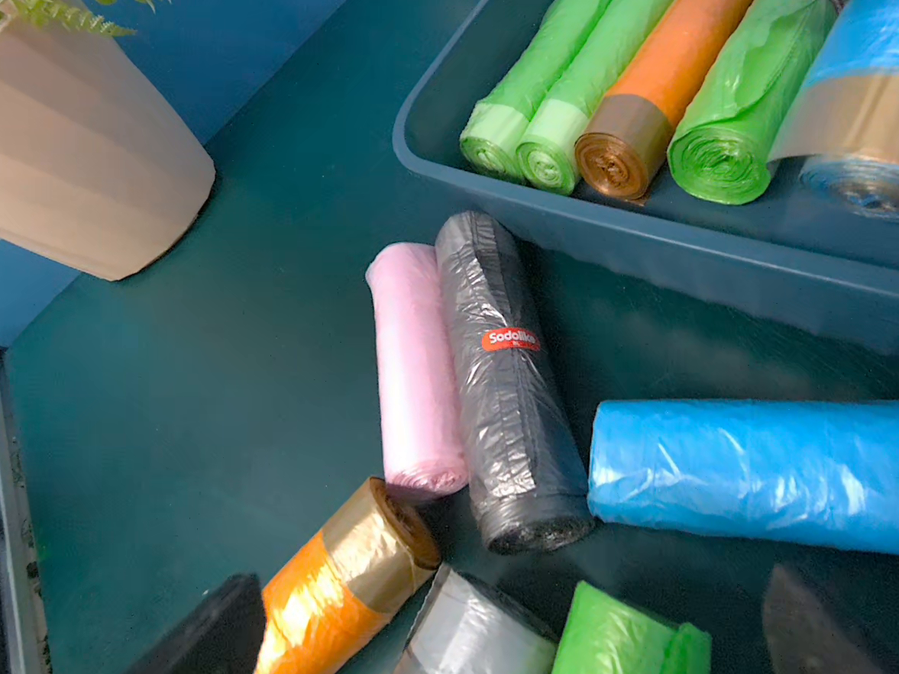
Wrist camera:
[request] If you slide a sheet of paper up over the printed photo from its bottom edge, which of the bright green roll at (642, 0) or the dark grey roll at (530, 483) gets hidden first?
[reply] the dark grey roll
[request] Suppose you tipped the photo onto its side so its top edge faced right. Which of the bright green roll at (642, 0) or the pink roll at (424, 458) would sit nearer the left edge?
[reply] the pink roll
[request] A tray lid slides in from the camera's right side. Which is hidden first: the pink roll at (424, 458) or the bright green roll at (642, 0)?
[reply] the bright green roll
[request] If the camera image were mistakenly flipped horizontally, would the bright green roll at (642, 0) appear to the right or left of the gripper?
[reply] left
